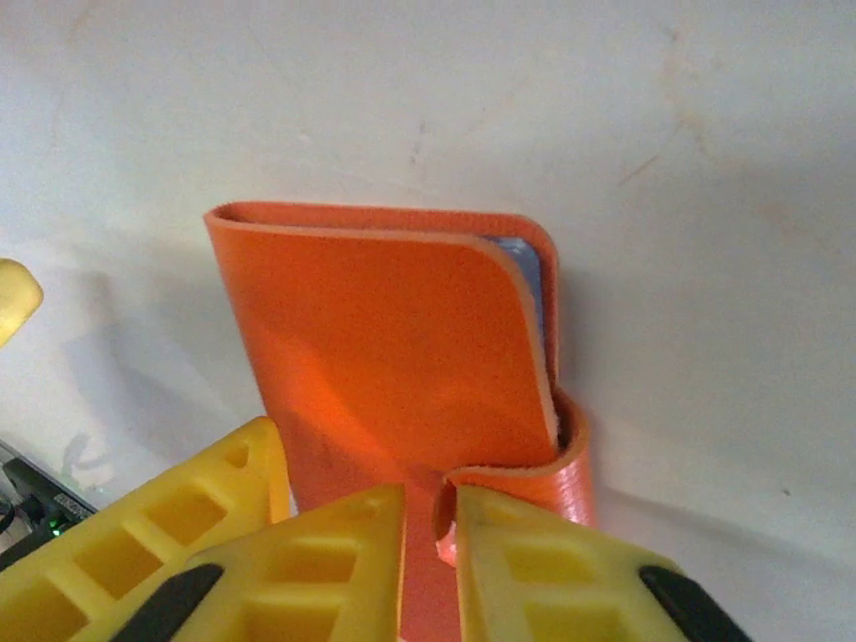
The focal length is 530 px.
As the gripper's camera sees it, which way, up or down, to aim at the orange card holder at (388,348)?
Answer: up
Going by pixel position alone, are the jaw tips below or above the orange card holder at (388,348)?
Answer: below
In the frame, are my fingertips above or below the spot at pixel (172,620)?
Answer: above
